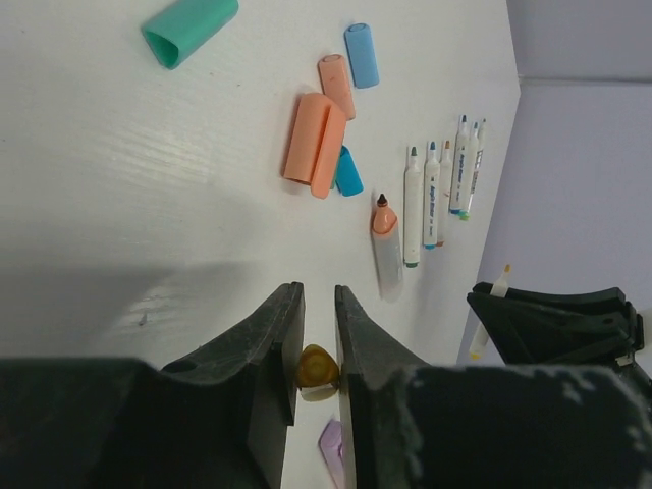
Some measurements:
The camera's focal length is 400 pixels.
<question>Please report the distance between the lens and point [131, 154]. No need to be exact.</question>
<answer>5 inches.</answer>
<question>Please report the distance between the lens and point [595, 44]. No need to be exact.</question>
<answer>25 inches.</answer>
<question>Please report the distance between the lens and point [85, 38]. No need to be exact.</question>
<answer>4 inches.</answer>
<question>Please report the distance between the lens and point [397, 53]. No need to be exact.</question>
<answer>10 inches.</answer>
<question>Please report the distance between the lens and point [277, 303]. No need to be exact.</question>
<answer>5 inches.</answer>
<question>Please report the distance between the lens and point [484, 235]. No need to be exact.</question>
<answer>29 inches.</answer>
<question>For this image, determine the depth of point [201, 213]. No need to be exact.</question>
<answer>6 inches.</answer>
